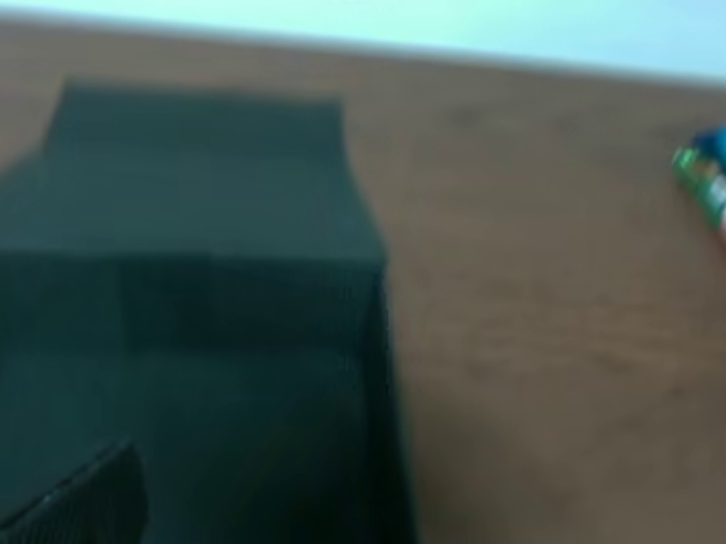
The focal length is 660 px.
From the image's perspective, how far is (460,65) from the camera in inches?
23.18

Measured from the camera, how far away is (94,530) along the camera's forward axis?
0.293ft

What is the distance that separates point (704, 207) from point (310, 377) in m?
0.346

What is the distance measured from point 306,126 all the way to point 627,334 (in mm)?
273

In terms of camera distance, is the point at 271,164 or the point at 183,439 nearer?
the point at 183,439

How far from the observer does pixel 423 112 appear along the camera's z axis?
530 mm

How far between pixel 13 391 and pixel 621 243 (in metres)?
0.378

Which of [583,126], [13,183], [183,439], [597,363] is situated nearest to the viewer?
[183,439]

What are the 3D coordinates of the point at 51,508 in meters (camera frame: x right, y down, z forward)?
(-0.035, 0.027, 0.080)

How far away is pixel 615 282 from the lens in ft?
1.406

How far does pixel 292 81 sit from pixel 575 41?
0.288 metres

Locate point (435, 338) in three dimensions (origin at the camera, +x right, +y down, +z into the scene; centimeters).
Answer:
(4.3, 3.8, 38.0)

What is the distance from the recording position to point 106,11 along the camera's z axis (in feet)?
1.876

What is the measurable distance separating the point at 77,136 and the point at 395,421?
31.1cm

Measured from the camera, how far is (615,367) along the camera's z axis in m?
0.381

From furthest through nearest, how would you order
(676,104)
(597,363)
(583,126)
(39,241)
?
(676,104)
(583,126)
(597,363)
(39,241)

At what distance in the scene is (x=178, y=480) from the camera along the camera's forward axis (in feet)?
1.018

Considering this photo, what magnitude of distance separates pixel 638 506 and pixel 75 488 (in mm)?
310

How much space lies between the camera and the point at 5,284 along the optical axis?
0.998 feet

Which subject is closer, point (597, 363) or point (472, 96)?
point (597, 363)

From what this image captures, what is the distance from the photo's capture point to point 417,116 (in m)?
0.524

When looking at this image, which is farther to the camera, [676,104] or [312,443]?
[676,104]

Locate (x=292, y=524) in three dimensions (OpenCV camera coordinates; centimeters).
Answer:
(-3.0, 11.2, 30.2)
